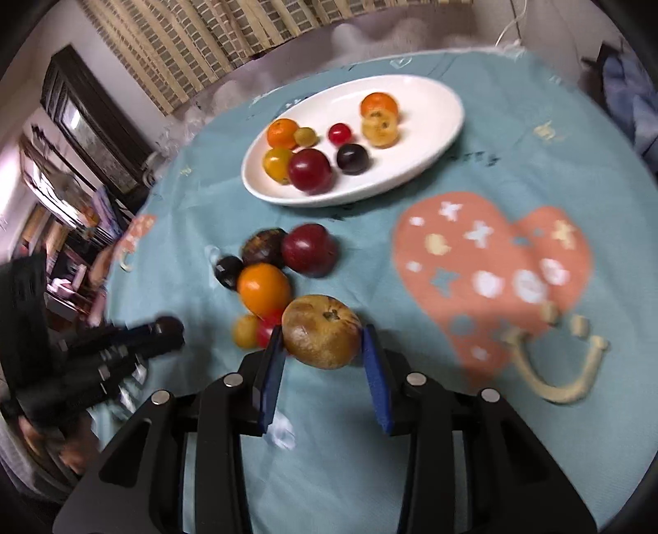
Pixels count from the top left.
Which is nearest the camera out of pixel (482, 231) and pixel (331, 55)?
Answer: pixel (482, 231)
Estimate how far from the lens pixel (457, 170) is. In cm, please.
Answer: 18.3 cm
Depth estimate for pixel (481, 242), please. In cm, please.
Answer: 14.6 cm
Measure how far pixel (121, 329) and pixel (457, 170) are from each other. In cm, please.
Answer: 30.2 cm
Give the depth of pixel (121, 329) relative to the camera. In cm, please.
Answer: 14.4 cm
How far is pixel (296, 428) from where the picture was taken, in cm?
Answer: 14.1 cm
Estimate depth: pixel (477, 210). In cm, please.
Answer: 15.7 cm
